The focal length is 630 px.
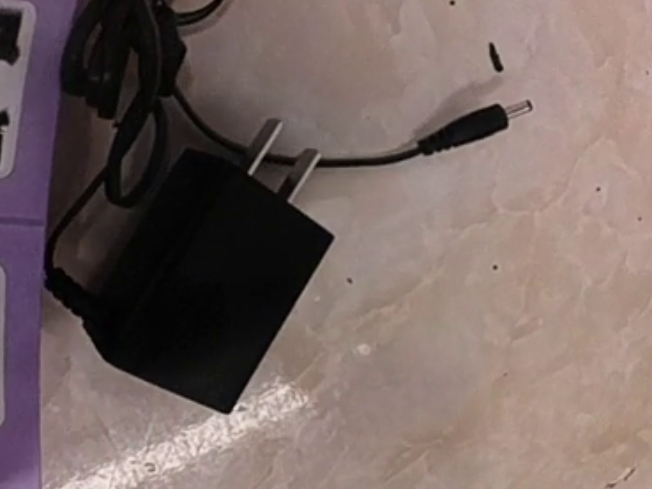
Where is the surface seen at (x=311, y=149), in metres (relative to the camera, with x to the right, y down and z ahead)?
(-0.003, -0.023, 0.149)

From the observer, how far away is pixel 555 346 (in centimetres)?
21.3

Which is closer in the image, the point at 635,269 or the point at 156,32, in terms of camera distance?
the point at 156,32

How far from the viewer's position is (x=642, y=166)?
221 mm

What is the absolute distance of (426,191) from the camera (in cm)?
18.0

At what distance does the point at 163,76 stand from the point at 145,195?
0.04 meters

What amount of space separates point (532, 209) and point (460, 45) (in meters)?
0.06

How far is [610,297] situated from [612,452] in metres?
0.07

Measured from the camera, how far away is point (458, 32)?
0.583 feet

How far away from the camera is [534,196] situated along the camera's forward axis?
19.8 cm

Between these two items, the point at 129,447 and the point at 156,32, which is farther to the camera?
the point at 129,447

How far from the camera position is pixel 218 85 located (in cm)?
15.1

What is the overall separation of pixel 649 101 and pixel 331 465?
0.590 feet

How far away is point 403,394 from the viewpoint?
0.614 feet

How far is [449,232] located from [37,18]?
0.13 meters

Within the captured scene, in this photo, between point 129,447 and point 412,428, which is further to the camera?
point 412,428

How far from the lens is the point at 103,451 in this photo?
0.15 meters

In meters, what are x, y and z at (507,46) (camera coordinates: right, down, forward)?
(0.057, -0.063, 0.186)

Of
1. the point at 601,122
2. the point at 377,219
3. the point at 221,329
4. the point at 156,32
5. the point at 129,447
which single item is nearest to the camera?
the point at 156,32

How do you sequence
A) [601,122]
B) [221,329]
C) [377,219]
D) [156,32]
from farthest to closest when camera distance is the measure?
1. [601,122]
2. [377,219]
3. [221,329]
4. [156,32]

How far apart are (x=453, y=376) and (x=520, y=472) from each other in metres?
0.06

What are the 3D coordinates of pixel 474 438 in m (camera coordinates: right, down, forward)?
(0.051, 0.066, 0.202)

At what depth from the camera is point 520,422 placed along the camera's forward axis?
0.691 feet
